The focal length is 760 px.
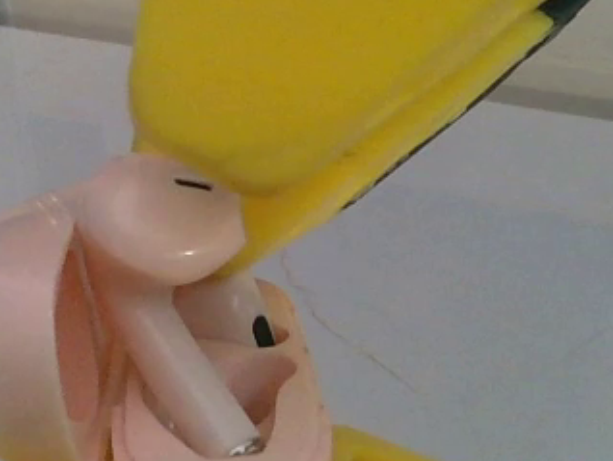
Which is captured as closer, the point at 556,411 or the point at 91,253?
the point at 91,253

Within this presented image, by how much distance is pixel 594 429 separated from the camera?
1.080 ft

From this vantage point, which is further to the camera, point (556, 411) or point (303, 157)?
point (556, 411)

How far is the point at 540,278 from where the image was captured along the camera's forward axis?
1.351 feet

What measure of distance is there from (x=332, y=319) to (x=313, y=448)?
0.307 meters

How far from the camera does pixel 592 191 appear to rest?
1.605 ft

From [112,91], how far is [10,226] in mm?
539

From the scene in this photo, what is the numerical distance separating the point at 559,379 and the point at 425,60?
0.326 metres

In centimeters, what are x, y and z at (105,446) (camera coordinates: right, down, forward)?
(-1.9, 2.0, 7.0)

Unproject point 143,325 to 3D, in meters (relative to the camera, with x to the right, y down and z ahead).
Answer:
(-0.015, 0.009, 0.069)

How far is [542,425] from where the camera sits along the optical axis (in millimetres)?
329

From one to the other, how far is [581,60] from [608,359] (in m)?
0.331

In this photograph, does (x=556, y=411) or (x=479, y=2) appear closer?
(x=479, y=2)

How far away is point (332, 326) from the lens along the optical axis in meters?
0.368

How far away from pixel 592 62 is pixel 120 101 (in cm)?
37.2

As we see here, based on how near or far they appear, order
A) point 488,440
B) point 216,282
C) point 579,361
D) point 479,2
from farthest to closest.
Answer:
point 579,361 → point 488,440 → point 216,282 → point 479,2

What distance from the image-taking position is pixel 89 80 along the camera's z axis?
0.595m

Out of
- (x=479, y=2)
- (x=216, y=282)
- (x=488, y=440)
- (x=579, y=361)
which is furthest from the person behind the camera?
(x=579, y=361)

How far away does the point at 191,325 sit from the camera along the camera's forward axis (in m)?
0.079

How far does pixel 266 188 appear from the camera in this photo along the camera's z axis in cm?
6.0

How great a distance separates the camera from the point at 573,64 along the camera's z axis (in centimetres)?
62.3

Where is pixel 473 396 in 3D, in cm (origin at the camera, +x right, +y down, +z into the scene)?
(7.0, 7.0, 33.9)

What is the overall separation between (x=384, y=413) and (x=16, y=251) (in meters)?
0.279
